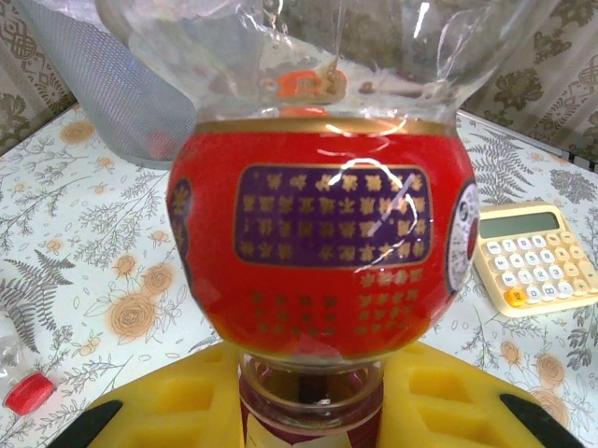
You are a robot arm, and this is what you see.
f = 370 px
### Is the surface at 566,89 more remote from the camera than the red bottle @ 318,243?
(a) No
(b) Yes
b

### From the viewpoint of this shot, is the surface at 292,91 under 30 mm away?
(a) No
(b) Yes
a

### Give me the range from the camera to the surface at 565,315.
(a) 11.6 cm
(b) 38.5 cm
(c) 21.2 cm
b

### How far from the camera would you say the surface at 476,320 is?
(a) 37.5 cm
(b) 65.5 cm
a

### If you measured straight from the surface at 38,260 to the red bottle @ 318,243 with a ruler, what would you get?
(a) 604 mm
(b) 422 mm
b

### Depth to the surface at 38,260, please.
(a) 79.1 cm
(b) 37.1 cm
b

